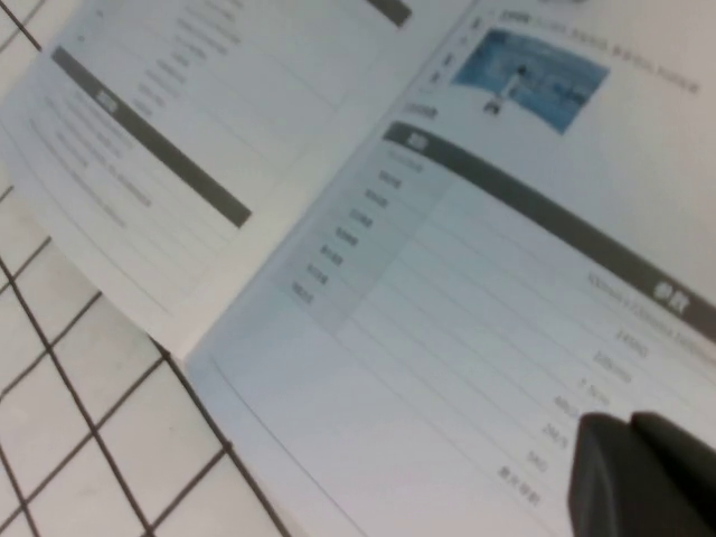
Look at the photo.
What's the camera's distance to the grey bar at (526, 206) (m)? 0.215 m
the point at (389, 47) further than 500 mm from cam no
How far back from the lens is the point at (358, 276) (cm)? 23.3 cm
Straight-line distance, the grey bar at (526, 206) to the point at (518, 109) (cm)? 3.7 cm
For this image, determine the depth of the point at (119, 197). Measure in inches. 11.1 in
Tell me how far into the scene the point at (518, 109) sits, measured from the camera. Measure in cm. 22.9 cm
